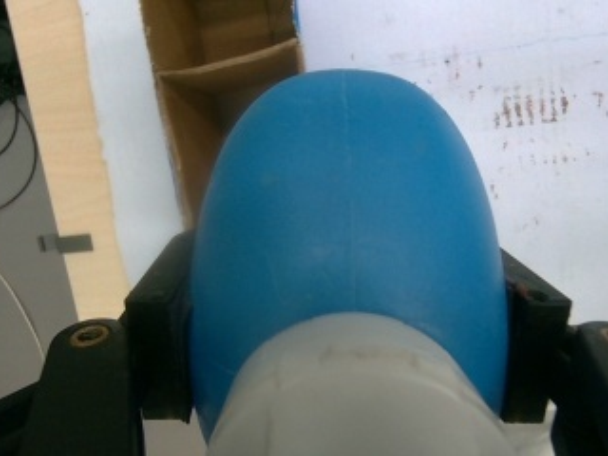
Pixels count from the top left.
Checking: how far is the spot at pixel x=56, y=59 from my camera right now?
44.4cm

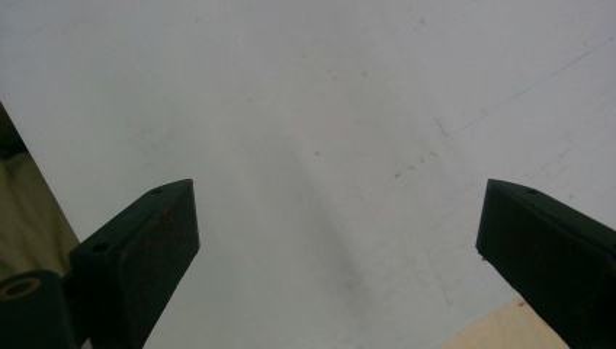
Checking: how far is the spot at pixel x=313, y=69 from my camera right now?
21.8cm

